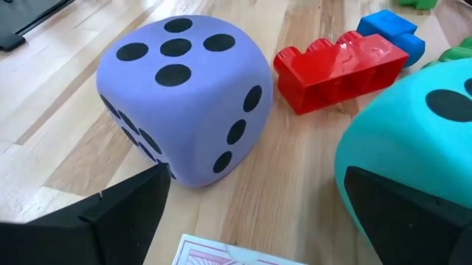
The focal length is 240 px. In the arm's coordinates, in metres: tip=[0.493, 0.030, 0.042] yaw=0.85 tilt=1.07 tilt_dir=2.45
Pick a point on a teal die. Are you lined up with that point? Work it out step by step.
Teal die: at (413, 140)
Going straight down, the gripper lands at: (257, 218)
Offset right in the image ~ 0.056 m
Offset up in the image ~ -0.001 m
Image right, in the arm's axes = (cos(yaw), sin(yaw)) = (cos(0.85), sin(0.85)) = (0.660, 0.751)
Image up, in the arm's axes = (-sin(yaw), cos(yaw)) = (-0.751, 0.660)
Move = offset right * image right + offset up * image up = 0.056 * (0.660, 0.751) + (-0.001) * (-0.751, 0.660) = (0.038, 0.041) m
Target = tip + move = (0.493, 0.030) + (0.038, 0.041) = (0.531, 0.071) m
Distance to move = sqrt(0.038**2 + 0.041**2) = 0.056 m
Lined up (within 0.02 m)? 0.056 >= 0.02, so no
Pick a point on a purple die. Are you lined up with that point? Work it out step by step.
Purple die: at (184, 96)
Going straight down, the gripper lands at: (257, 218)
Offset right in the image ~ -0.032 m
Offset up in the image ~ 0.023 m
Image right, in the arm's axes = (cos(yaw), sin(yaw)) = (cos(0.85), sin(0.85)) = (0.660, 0.751)
Image up, in the arm's axes = (-sin(yaw), cos(yaw)) = (-0.751, 0.660)
Move = offset right * image right + offset up * image up = -0.032 * (0.660, 0.751) + 0.023 * (-0.751, 0.660) = (-0.038, -0.009) m
Target = tip + move = (0.493, 0.030) + (-0.038, -0.009) = (0.455, 0.021) m
Distance to move = sqrt((-0.038)**2 + (-0.009)**2) = 0.039 m
Lined up (within 0.02 m)? 0.039 >= 0.02, so no
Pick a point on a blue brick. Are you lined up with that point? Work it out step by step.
Blue brick: at (390, 29)
Going straight down, the gripper lands at: (257, 218)
Offset right in the image ~ 0.126 m
Offset up in the image ~ 0.153 m
Image right, in the arm's axes = (cos(yaw), sin(yaw)) = (cos(0.85), sin(0.85)) = (0.660, 0.751)
Image up, in the arm's axes = (-sin(yaw), cos(yaw)) = (-0.751, 0.660)
Move = offset right * image right + offset up * image up = 0.126 * (0.660, 0.751) + 0.153 * (-0.751, 0.660) = (-0.032, 0.196) m
Target = tip + move = (0.493, 0.030) + (-0.032, 0.196) = (0.461, 0.226) m
Distance to move = sqrt((-0.032)**2 + 0.196**2) = 0.199 m
Lined up (within 0.02 m)? 0.199 >= 0.02, so no
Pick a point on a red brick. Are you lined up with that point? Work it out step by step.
Red brick: at (341, 66)
Going straight down, the gripper lands at: (257, 218)
Offset right in the image ~ 0.070 m
Offset up in the image ~ 0.105 m
Image right, in the arm's axes = (cos(yaw), sin(yaw)) = (cos(0.85), sin(0.85)) = (0.660, 0.751)
Image up, in the arm's axes = (-sin(yaw), cos(yaw)) = (-0.751, 0.660)
Move = offset right * image right + offset up * image up = 0.070 * (0.660, 0.751) + 0.105 * (-0.751, 0.660) = (-0.033, 0.122) m
Target = tip + move = (0.493, 0.030) + (-0.033, 0.122) = (0.460, 0.152) m
Distance to move = sqrt((-0.033)**2 + 0.122**2) = 0.126 m
Lined up (within 0.02 m)? 0.126 >= 0.02, so no
